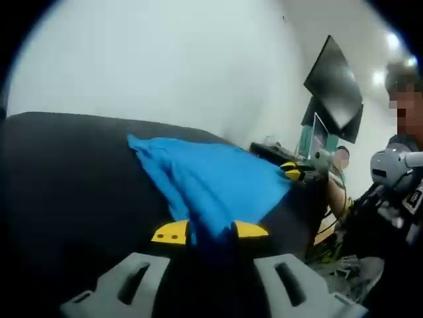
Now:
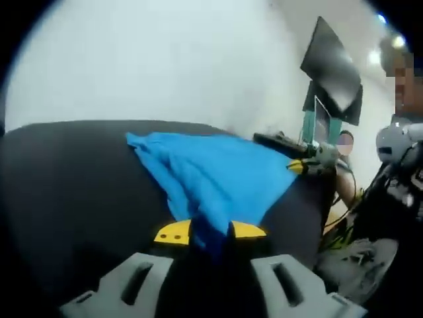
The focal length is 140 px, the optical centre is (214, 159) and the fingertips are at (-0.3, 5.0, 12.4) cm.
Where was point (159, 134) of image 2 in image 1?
[161, 140]
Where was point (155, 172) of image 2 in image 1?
[156, 178]
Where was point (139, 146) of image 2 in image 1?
[140, 150]
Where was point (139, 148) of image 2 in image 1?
[140, 152]
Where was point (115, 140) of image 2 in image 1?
[116, 142]
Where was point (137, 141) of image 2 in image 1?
[139, 145]
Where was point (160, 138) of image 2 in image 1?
[163, 144]
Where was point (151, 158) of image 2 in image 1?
[153, 163]
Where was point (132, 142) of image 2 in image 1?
[134, 145]
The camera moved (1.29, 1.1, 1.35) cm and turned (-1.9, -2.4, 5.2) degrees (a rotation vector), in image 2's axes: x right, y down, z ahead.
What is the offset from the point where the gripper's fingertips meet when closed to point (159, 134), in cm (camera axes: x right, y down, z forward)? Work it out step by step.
Same point in image 1: (161, 140)
Lens distortion: small
With the camera's turn undone = (161, 140) rotated by (1.9, 2.4, -5.2) degrees = (166, 140)
Shift in x = 166 - 159 = 7 px, too small to triangulate
Depth ~ 30.2 cm
Right of the camera ~ -12.7 cm
Down from the camera ~ -5.7 cm
From the fingertips = (right, down, depth) - fingertips = (-12.7, -5.7, 30.2) - (-0.3, 5.0, 12.4) = (-12.4, -10.7, 17.8) cm
Between the fingers? no
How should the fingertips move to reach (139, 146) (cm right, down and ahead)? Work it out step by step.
Same point in image 1: (140, 150)
Lens distortion: too large to triangulate
Depth ~ 23.5 cm
Right of the camera ~ -14.2 cm
Down from the camera ~ -2.5 cm
From the fingertips = (right, down, depth) - fingertips = (-14.2, -2.5, 23.5) - (-0.3, 5.0, 12.4) = (-13.9, -7.5, 11.1) cm
Between the fingers? no
